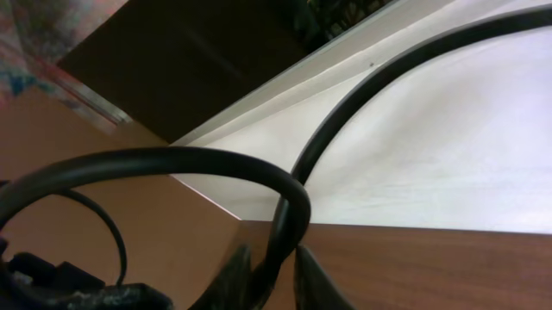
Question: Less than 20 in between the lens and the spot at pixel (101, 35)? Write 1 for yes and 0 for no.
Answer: 0

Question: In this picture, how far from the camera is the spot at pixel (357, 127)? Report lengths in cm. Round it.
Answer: It's about 37 cm away.

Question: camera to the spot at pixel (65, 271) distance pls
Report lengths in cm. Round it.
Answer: Roughly 15 cm from the viewpoint.

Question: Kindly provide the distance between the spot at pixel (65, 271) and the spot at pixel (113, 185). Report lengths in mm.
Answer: Roughly 781 mm in a straight line.

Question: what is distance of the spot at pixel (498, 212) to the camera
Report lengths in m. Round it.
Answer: 0.40 m.

